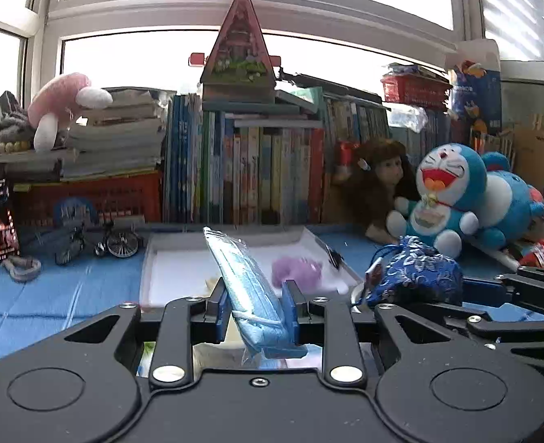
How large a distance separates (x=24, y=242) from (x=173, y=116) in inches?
16.06

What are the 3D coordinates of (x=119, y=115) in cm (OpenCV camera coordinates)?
(-29.5, -20.6, 51.2)

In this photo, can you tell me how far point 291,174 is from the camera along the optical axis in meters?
0.704

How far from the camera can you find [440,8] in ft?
2.535

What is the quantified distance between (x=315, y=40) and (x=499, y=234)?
707mm

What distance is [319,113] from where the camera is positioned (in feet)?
2.203

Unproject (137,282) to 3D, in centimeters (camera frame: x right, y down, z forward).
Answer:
(-20.2, 9.3, 42.0)

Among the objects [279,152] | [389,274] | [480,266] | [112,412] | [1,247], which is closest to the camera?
[112,412]

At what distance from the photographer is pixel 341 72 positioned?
2.690 feet

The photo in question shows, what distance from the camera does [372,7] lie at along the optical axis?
2.374ft

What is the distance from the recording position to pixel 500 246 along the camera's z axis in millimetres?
488

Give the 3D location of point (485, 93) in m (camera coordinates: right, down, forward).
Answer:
(0.670, -0.387, 0.705)

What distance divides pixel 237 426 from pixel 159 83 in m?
0.834

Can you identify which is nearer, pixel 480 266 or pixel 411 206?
pixel 480 266

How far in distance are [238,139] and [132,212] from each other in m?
0.271

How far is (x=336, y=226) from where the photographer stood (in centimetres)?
70.9

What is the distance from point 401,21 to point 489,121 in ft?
1.388

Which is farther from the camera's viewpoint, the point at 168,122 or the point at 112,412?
the point at 168,122

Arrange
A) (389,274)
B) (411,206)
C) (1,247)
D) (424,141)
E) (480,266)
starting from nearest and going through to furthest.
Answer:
(389,274) < (1,247) < (480,266) < (411,206) < (424,141)

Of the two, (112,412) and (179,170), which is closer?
(112,412)

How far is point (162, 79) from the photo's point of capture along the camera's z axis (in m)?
0.712

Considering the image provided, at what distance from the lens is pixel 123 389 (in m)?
0.050

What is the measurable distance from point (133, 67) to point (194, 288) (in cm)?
63.2
